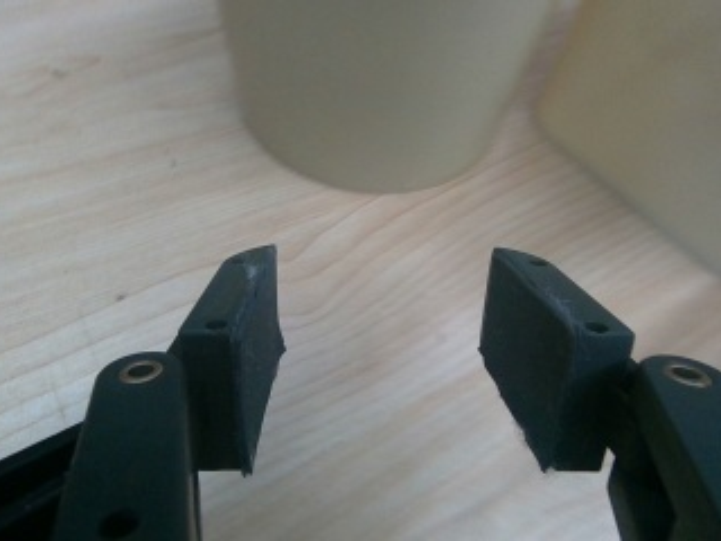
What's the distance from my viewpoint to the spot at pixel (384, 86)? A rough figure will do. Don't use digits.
One hundred seventy-four millimetres.
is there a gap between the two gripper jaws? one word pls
Yes
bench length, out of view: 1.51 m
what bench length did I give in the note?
The bench length given is 1.51 m.
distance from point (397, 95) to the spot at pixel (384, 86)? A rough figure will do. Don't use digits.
Six millimetres.
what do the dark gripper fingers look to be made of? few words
black plastic or rubber, by the look
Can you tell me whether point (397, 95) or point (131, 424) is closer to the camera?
Point (131, 424).
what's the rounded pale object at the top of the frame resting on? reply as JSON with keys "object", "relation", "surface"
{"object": "rounded pale object", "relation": "on", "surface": "light wood-grain surface"}
